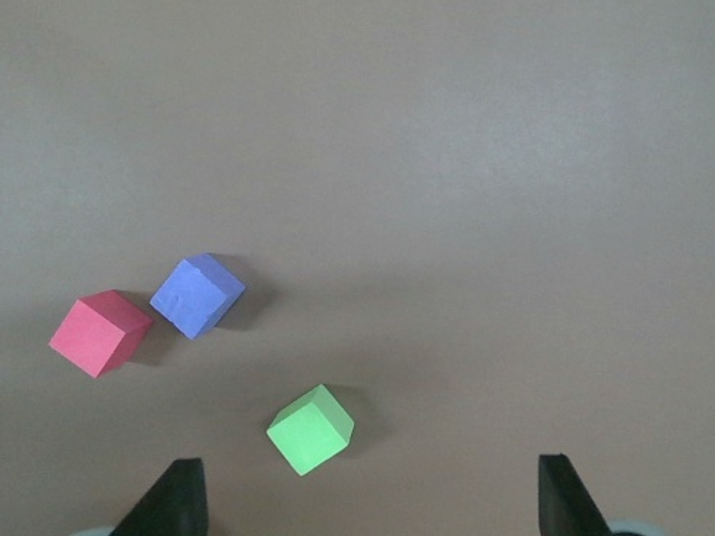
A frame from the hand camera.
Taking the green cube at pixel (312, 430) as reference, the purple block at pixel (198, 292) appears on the left side in the photo.
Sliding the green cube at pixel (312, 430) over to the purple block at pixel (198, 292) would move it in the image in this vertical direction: up.
